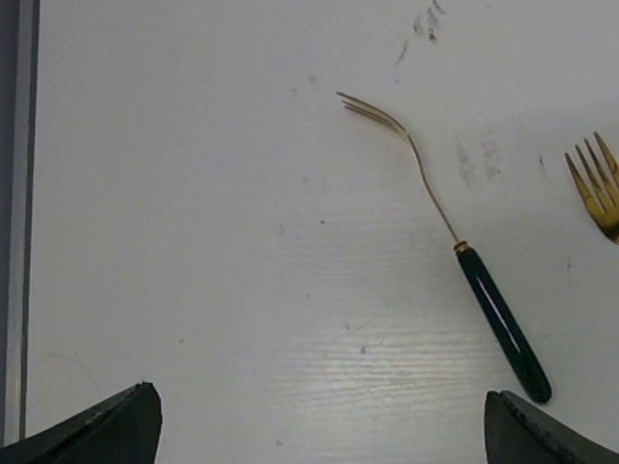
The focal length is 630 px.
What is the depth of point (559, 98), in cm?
32.3
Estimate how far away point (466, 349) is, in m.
0.314
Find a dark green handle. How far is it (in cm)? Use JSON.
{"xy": [522, 357], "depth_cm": 30.1}
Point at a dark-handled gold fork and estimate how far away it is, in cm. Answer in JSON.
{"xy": [610, 198], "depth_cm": 30.7}
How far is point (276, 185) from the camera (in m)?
0.347
